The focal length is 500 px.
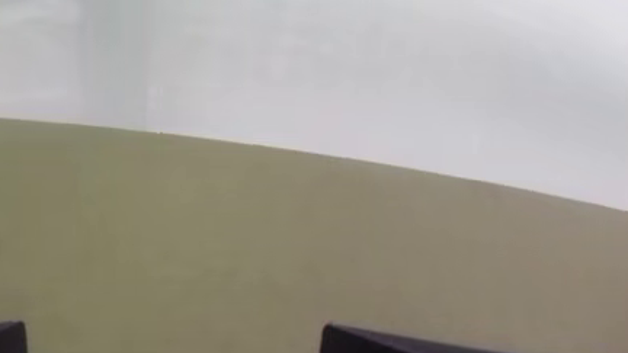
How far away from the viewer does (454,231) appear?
457mm

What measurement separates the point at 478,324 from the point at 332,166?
0.196m

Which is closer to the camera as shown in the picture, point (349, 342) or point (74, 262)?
point (349, 342)

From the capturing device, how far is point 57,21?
0.459 meters

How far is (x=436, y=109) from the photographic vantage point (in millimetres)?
598

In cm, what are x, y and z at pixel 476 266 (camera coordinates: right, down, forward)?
(14.9, 7.7, 43.3)

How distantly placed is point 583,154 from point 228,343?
60.6 cm

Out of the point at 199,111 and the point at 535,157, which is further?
the point at 535,157

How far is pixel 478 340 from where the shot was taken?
0.374 m

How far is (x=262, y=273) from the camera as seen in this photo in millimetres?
360

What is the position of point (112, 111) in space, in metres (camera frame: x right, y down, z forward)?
(-0.229, -0.078, 0.543)

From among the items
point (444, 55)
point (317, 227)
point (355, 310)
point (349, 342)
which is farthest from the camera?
point (444, 55)

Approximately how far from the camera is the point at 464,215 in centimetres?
47.9

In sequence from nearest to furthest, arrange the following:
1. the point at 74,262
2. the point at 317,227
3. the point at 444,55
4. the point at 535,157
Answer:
the point at 74,262, the point at 317,227, the point at 444,55, the point at 535,157

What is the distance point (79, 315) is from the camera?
29.0cm

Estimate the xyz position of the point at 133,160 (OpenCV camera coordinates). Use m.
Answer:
(-0.153, -0.015, 0.406)

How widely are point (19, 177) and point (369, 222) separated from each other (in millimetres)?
298

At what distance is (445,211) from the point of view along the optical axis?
1.557 feet

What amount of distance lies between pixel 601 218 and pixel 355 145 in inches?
13.26

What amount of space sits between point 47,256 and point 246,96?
0.306 metres

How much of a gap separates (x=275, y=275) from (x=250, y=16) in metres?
0.271

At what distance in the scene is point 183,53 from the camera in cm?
51.0

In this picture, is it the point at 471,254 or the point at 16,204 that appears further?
the point at 471,254
